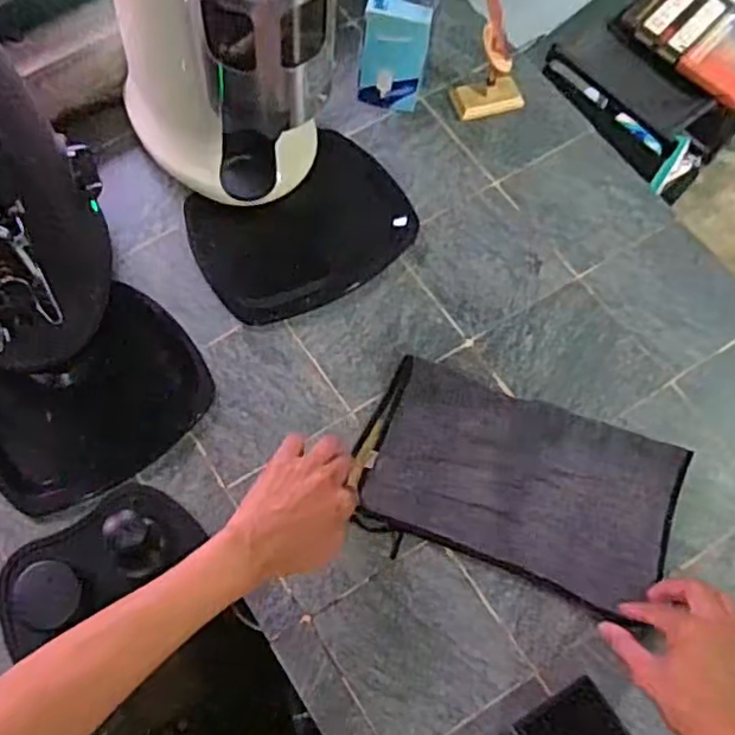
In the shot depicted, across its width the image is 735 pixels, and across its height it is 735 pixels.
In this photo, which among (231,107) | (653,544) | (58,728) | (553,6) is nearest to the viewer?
(58,728)

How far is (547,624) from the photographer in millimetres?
659

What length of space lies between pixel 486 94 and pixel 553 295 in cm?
27.7

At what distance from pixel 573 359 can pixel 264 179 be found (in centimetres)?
37.6

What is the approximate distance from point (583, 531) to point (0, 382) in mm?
615

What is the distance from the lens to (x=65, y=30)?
835 mm

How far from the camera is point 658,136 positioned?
1260 mm

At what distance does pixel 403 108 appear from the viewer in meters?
0.918

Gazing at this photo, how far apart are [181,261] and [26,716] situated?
0.526m

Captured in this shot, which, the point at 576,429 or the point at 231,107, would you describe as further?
the point at 576,429

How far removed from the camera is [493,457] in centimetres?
71.8

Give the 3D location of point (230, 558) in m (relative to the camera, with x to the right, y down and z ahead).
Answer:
(-0.110, 0.152, 0.532)

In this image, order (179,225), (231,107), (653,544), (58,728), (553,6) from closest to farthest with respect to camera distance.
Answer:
(58,728), (231,107), (653,544), (179,225), (553,6)

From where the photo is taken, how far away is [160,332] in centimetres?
74.8

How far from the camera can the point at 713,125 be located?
1.543 m

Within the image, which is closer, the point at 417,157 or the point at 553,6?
the point at 417,157

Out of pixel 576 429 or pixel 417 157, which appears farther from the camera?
pixel 417 157

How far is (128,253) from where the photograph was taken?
78.8 cm

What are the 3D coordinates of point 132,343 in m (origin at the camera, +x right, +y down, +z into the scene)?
(-0.258, -0.024, 0.738)

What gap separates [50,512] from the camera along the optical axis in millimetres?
661

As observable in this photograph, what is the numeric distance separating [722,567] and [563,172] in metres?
0.477

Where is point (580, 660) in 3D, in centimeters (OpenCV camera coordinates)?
(18.7, 26.8, 64.3)

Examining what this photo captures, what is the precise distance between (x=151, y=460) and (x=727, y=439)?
23.11 inches
